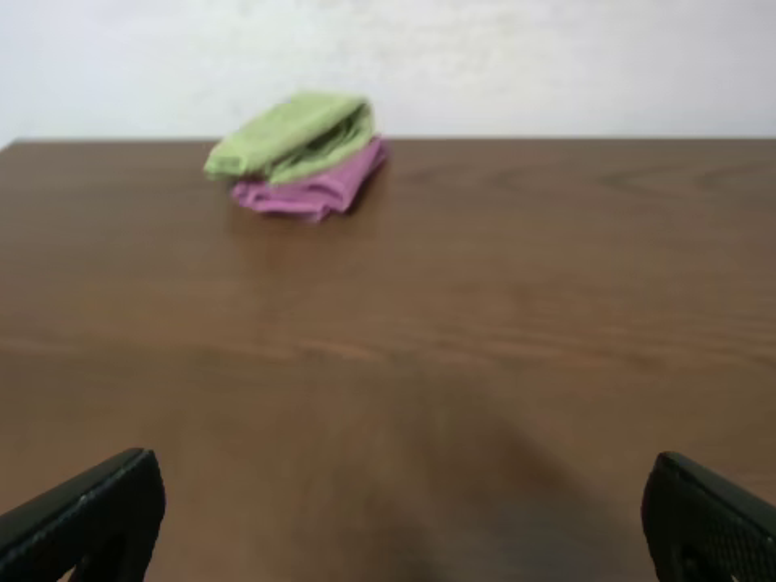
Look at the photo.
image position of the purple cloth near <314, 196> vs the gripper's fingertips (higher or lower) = higher
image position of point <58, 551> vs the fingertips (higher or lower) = lower
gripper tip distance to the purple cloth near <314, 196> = 409 mm
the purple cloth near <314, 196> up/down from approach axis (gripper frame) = 60 mm down
